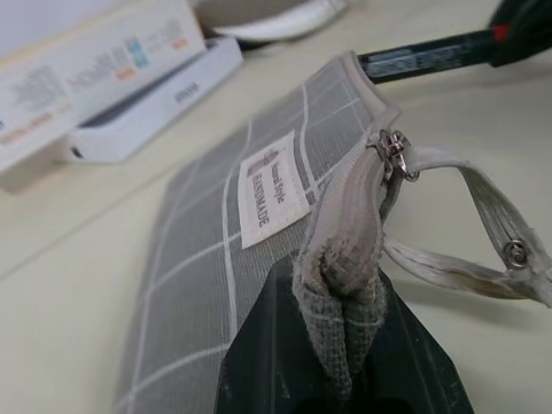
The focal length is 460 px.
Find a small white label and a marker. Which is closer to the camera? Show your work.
Small white label: pixel (272, 201), depth: about 14.8 cm
Marker: pixel (464, 51), depth: about 23.1 cm
Compare the depths: 14.8 < 23.1
Closer to the camera: small white label
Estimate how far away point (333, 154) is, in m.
0.141
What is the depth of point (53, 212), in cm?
30.1
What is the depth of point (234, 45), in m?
0.425
